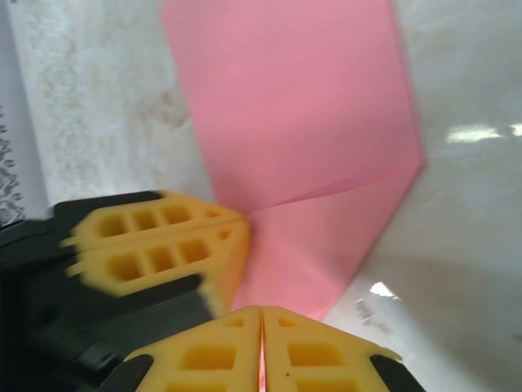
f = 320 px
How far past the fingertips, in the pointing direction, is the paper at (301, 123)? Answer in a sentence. Depth-wise, along the approach, the paper at (301, 123) lies in front of the fingers by 1.5 in.
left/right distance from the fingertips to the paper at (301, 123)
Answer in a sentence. The lateral move that lines the hand up with the paper at (301, 123) is 0.5 in to the right.
